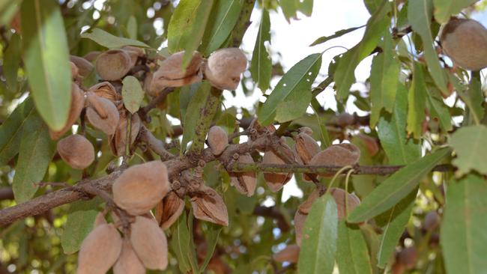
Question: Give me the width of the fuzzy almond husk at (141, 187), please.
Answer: about 28 mm

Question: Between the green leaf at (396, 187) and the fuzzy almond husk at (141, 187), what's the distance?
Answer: about 156 mm

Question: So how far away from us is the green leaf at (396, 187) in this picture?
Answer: about 588 mm

